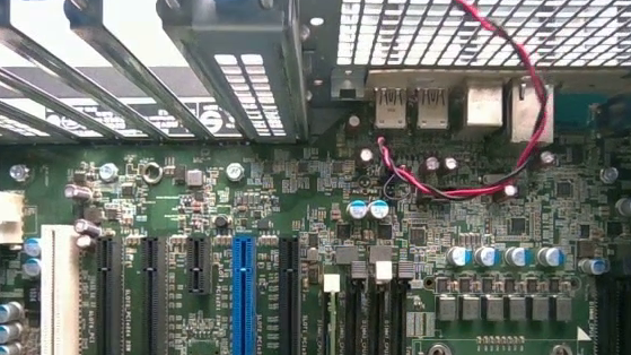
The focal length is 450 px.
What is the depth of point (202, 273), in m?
0.197
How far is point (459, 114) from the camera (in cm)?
18.7
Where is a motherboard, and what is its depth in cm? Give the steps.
Position in the image: (244, 286)
Edges: (26, 316), (594, 303)
Span in the image = √((594 − 26)² + (316 − 303)²) = 568 px
True span ≈ 26.6 cm
Distance from the camera = focal length × true span / span in the image = 450 × 26.6 / 568 = 21.1 cm
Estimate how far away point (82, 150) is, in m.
0.207
